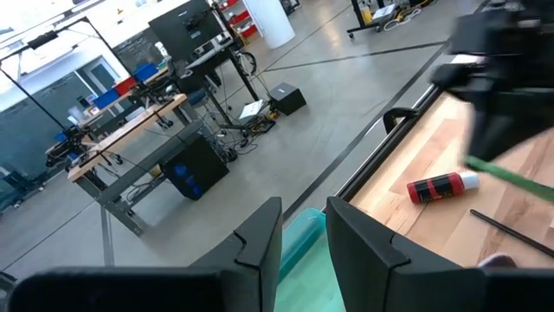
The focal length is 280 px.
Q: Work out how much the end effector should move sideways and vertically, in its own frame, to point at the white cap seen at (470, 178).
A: Right: 27.4 cm, then down: 11.4 cm.
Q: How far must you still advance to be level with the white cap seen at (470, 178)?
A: 28.6 cm.
